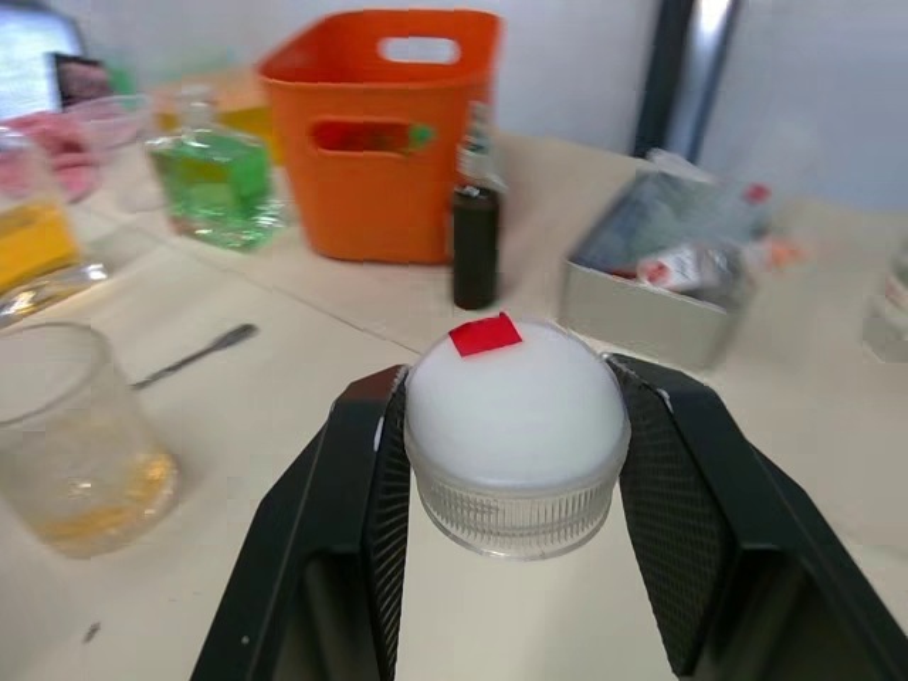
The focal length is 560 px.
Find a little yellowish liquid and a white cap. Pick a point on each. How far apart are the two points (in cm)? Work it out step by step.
Little yellowish liquid: pixel (85, 497), depth ≈ 25.3 cm
White cap: pixel (514, 413), depth ≈ 8.1 cm
Gap across the image ≈ 18.8 cm
Depth gap = 25.3 - 8.1 = 17.2 cm
Distance = √(gap across the image² + depth gap²) = √(18.8² + 17.2²) = 25.5 cm
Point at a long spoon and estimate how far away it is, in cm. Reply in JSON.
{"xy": [199, 355], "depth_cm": 38.6}
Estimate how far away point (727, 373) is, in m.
0.360
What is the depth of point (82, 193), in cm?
57.4
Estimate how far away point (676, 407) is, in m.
0.075
